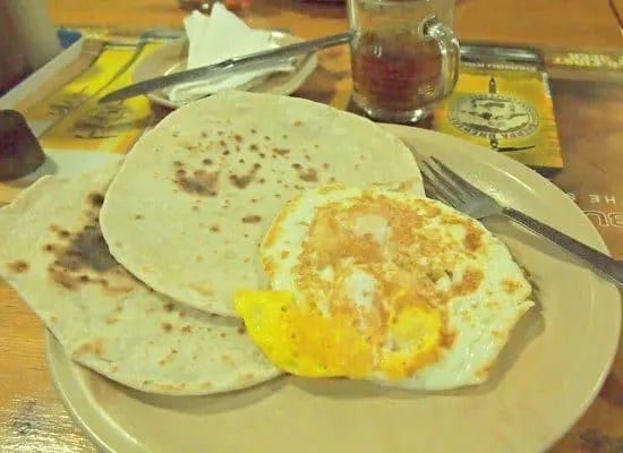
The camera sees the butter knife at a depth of 0.663 m.
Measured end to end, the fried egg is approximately 0.144 m.
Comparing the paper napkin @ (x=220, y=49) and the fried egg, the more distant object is the paper napkin.
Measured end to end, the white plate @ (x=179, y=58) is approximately 0.128 m.
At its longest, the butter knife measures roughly 0.174 m.
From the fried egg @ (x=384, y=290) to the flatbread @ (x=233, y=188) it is 0.114 m.
